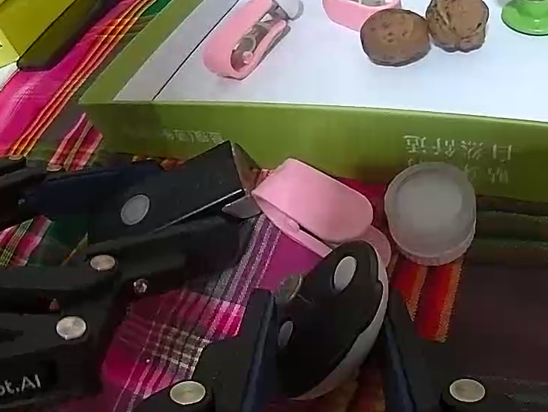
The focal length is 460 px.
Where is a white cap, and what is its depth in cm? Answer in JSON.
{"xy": [433, 213], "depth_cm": 12.9}
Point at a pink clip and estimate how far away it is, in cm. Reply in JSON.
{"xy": [315, 210], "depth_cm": 13.5}
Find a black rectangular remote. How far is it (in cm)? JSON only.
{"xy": [167, 201], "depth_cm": 15.7}
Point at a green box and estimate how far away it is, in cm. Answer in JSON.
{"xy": [323, 134], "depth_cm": 15.1}
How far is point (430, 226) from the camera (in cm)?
12.7
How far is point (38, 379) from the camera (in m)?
0.08
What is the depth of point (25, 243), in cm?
20.0
